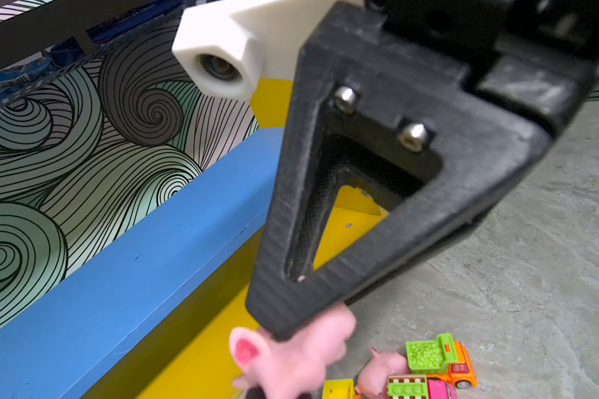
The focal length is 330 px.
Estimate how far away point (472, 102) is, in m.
0.079
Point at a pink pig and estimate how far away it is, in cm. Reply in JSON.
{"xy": [281, 367], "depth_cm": 9.1}
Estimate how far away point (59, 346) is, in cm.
28.9
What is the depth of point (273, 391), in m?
0.087
